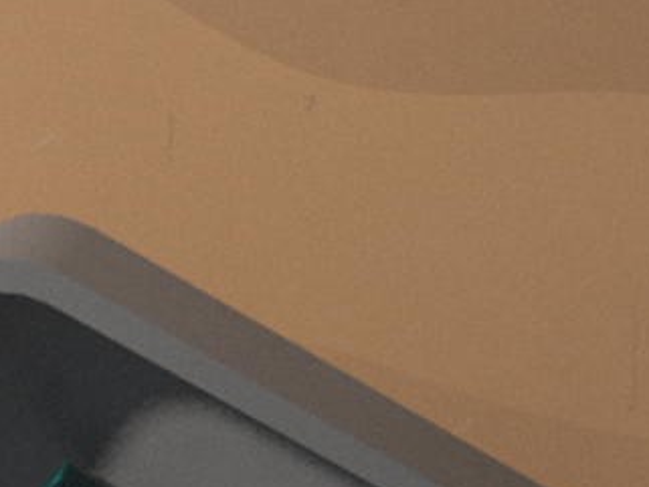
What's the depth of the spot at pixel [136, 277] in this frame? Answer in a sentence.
Measured from the camera, the spot at pixel [136, 277] is 0.120 metres away.

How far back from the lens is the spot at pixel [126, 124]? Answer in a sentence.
The spot at pixel [126, 124] is at a depth of 0.124 metres.

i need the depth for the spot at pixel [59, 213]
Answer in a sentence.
The distance from the camera to the spot at pixel [59, 213] comes out to 0.127 metres.

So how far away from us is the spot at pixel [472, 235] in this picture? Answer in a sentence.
The distance from the camera to the spot at pixel [472, 235] comes out to 0.132 metres.

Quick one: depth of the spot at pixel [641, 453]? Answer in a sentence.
In camera coordinates, the spot at pixel [641, 453] has a depth of 0.142 metres.

